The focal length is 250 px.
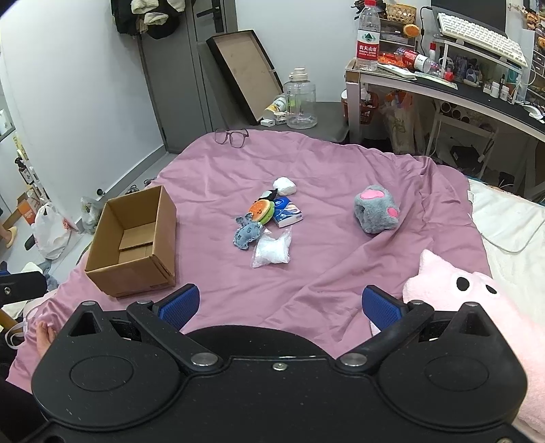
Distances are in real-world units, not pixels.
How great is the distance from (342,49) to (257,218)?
0.942 metres

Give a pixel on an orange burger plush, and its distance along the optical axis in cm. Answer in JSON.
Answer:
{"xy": [261, 210], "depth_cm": 49.1}

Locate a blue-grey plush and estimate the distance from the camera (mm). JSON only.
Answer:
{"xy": [248, 232], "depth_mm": 468}

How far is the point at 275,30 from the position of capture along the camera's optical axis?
94.9 cm

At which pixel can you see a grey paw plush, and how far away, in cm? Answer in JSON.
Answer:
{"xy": [376, 213], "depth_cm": 43.1}

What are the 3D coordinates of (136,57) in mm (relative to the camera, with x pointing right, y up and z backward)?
(-961, 1117, -1224)

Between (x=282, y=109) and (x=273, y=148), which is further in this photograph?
(x=282, y=109)

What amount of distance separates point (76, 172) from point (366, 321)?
1.625m

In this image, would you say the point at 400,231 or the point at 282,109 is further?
the point at 282,109

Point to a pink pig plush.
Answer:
[498,310]

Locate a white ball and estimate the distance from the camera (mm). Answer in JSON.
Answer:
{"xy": [284, 186], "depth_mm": 568}

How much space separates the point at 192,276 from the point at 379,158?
1.803 feet

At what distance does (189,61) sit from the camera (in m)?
1.211

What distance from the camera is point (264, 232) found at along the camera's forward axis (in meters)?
0.489

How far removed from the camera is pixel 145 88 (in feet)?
4.641

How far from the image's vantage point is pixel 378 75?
0.575m

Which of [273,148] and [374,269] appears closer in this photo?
[374,269]

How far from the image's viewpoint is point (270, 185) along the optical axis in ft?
1.999

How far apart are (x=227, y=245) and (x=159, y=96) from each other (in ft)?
5.073

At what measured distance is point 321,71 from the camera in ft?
3.390

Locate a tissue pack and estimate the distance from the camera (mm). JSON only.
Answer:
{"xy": [288, 215], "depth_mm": 497}

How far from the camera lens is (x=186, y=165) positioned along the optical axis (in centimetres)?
71.2

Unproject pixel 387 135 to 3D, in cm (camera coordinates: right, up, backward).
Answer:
(52.6, 43.8, -110.9)
